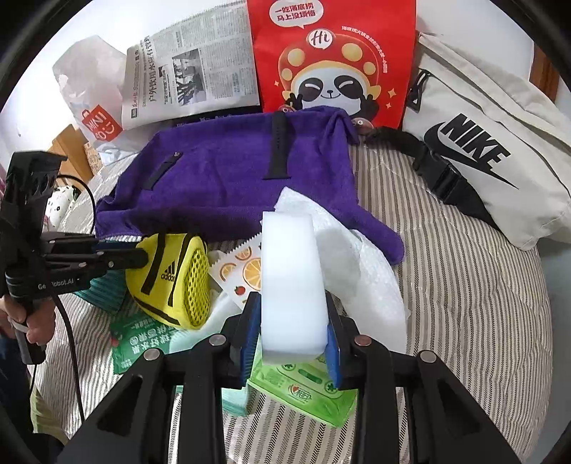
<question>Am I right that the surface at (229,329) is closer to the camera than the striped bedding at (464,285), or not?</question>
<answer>yes</answer>
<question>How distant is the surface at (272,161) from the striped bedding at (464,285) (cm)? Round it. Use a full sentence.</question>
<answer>The distance separating the striped bedding at (464,285) and the surface at (272,161) is roughly 27 centimeters.</answer>
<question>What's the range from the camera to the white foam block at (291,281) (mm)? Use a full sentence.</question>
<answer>In this image, the depth of the white foam block at (291,281) is roughly 101 millimeters.</answer>
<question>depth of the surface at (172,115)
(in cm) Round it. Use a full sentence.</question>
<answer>The camera is separated from the surface at (172,115) by 31 centimeters.</answer>
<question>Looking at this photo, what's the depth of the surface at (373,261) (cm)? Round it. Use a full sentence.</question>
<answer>The surface at (373,261) sits 15 centimeters from the camera.</answer>
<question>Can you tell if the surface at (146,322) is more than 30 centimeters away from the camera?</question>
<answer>no</answer>
